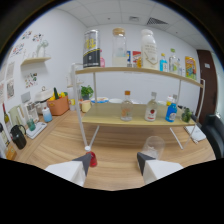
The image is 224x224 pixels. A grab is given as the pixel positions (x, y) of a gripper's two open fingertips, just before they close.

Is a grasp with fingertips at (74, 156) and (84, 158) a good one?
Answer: No

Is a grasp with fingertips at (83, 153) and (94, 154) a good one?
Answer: Yes

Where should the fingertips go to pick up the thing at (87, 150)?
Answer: [[84, 153], [94, 154]]

